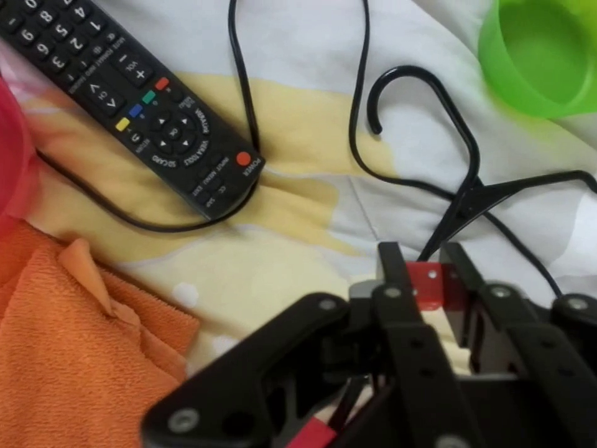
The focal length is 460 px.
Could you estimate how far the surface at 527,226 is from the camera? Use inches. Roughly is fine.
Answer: about 12 inches
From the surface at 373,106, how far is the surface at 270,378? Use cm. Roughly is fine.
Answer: about 23 centimeters
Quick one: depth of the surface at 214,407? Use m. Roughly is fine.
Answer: about 0.09 meters
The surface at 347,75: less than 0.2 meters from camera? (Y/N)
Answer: N
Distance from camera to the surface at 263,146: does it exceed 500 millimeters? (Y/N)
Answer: N
